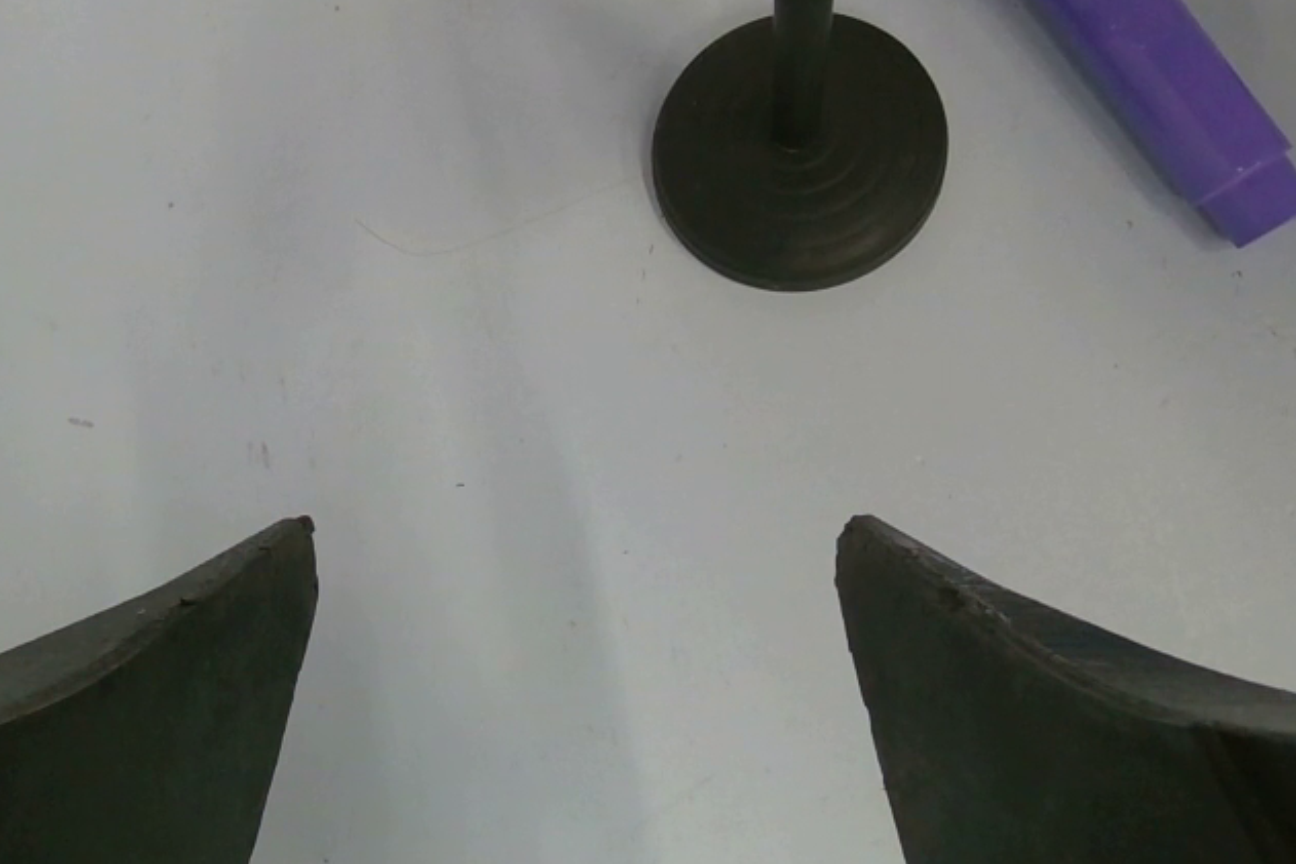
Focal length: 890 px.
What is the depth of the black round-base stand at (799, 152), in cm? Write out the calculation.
Physical size ≈ 10.9 cm
Endpoints: (730, 276), (871, 27)
Size in the image = √((871 − 730)² + (276 − 27)²) = 286 px
Depth = focal length × physical size ÷ size in the image = 890 × 10.9 ÷ 286 = 33.9 cm
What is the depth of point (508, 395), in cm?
34.8
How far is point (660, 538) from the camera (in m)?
0.326
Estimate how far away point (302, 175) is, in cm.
38.5
